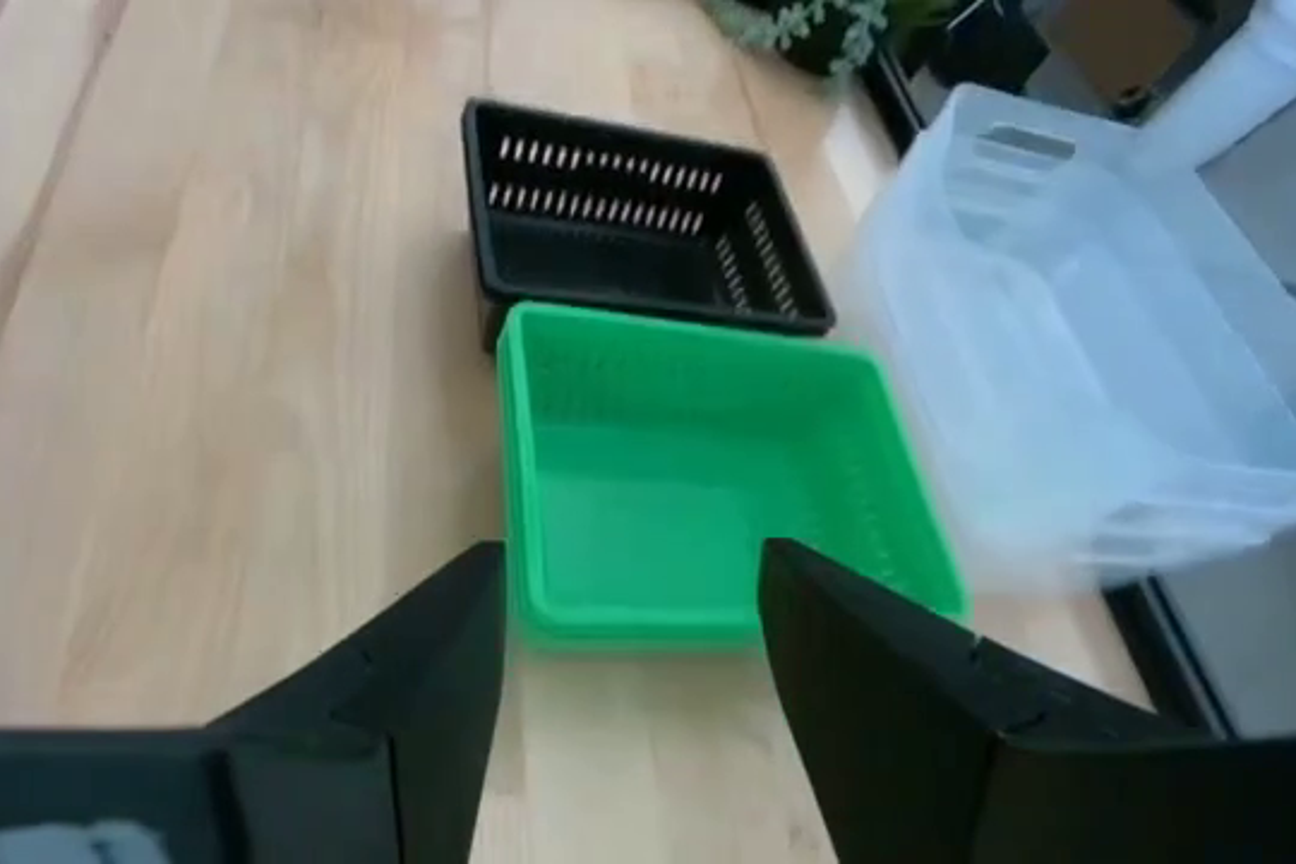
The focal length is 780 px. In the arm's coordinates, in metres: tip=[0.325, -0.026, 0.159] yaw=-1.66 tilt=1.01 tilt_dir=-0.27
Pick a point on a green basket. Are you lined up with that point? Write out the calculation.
Green basket: at (709, 481)
Where the gripper would land, going straight down: (437, 796)
Gap right in the picture ≈ 0.103 m
Gap up in the picture ≈ 0.130 m
Picture right, in the arm's axes = (cos(yaw), sin(yaw)) = (cos(-1.66), sin(-1.66)) = (-0.089, -0.996)
Picture up, in the arm's axes = (-sin(yaw), cos(yaw)) = (0.996, -0.089)
Move = gap right * picture right + gap up * picture up = 0.103 * (-0.089, -0.996) + 0.130 * (0.996, -0.089) = (0.120, -0.114) m
New position = tip + move = (0.325, -0.026) + (0.120, -0.114) = (0.445, -0.140) m
Distance to move = sqrt(0.120^2 + (-0.114)^2) = 0.166 m
Lined up (within 0.02 m)? 0.166 >= 0.02, so no
